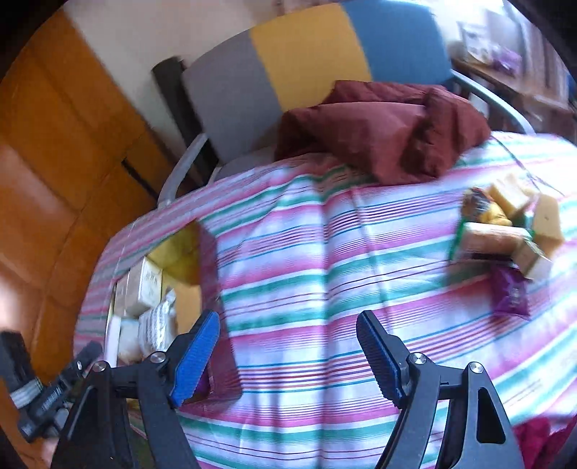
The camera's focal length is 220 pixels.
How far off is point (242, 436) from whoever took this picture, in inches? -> 7.1 in, roughly.
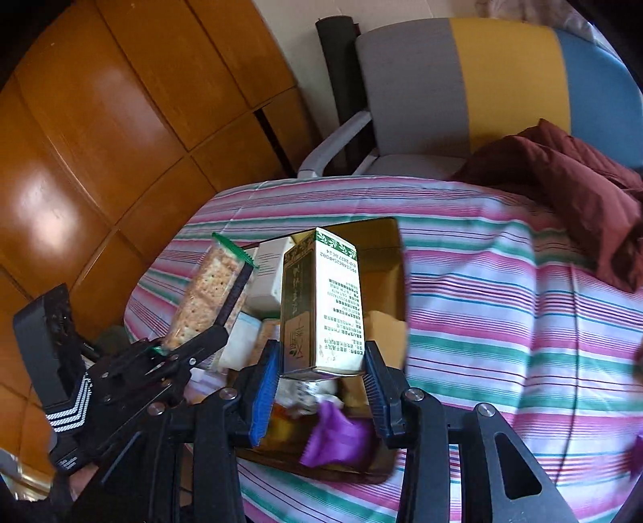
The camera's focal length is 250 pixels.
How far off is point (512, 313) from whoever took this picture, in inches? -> 7.8 in, roughly.
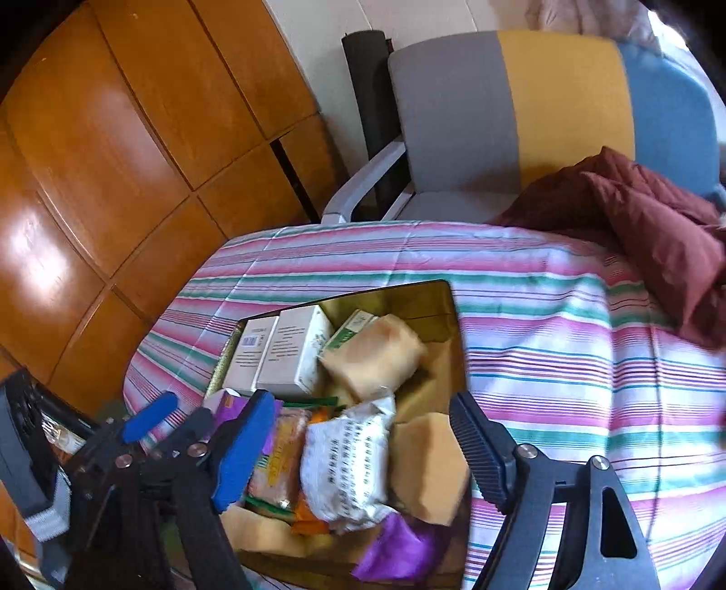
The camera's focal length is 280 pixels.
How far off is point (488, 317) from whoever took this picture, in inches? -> 11.8 in, roughly.
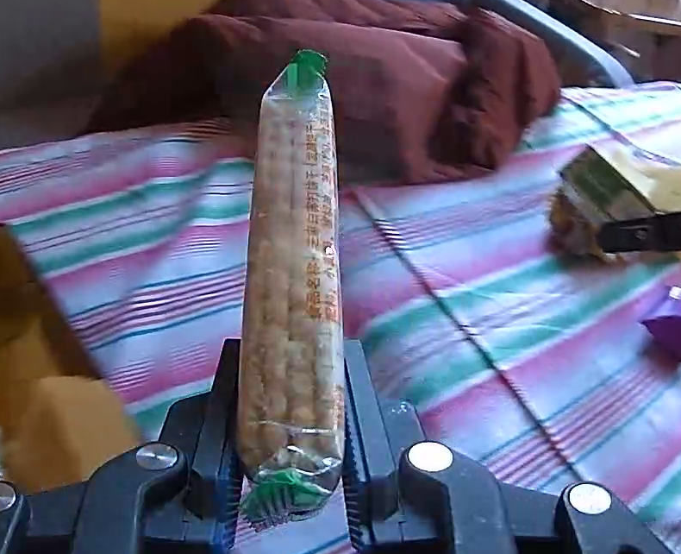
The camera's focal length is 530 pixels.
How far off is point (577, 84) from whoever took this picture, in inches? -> 31.7 in, roughly.
